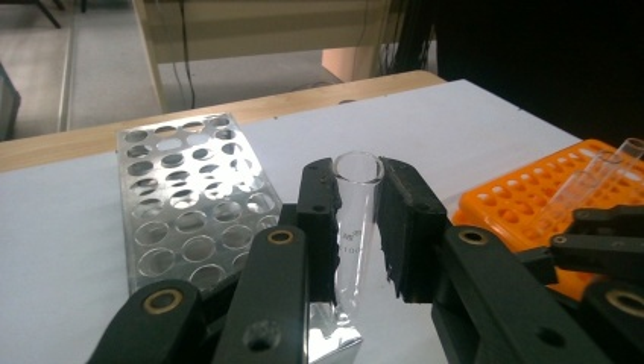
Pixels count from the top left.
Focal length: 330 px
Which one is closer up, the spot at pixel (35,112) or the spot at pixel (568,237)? spot at pixel (568,237)
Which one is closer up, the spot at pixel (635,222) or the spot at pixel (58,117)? spot at pixel (635,222)
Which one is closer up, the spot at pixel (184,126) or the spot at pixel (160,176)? spot at pixel (160,176)
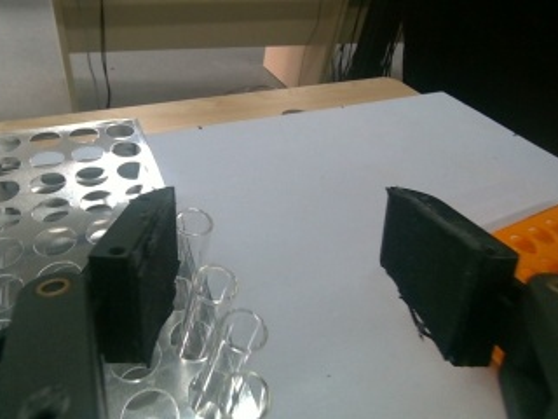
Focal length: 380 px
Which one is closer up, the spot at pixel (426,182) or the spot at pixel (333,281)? spot at pixel (333,281)
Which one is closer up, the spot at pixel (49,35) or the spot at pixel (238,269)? spot at pixel (238,269)
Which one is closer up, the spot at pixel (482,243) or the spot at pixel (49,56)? spot at pixel (482,243)
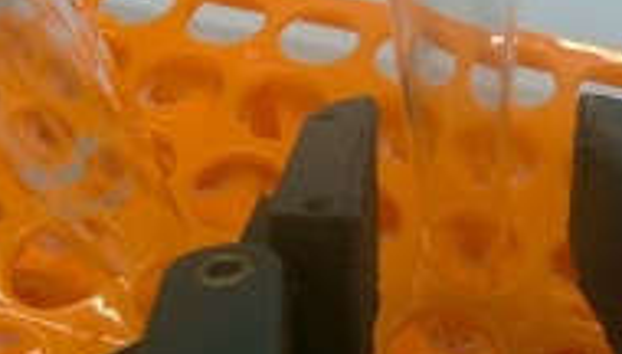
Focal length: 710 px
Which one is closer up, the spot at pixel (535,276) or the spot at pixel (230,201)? spot at pixel (535,276)
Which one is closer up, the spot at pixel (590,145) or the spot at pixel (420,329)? spot at pixel (590,145)
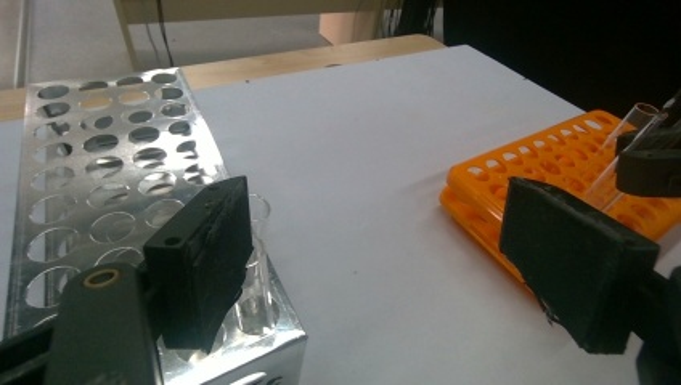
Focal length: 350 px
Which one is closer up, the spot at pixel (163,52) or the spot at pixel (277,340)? spot at pixel (277,340)
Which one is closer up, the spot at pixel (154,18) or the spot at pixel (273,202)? spot at pixel (273,202)
